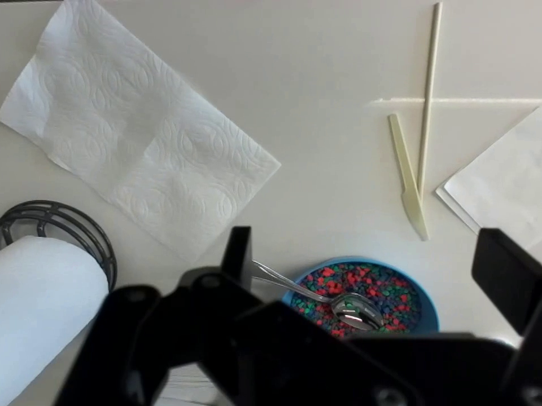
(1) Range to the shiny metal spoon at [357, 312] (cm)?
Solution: Estimated at 46.5 cm.
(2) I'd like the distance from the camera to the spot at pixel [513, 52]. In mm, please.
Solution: That's 388 mm.
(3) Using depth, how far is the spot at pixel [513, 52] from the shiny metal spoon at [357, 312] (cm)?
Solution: Estimated: 30.8 cm.
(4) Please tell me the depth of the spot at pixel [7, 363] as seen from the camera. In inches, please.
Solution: The spot at pixel [7, 363] sits about 13.7 in away.
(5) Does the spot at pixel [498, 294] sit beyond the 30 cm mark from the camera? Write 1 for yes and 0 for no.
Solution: 0
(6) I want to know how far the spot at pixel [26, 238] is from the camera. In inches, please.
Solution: Depth: 19.8 in.
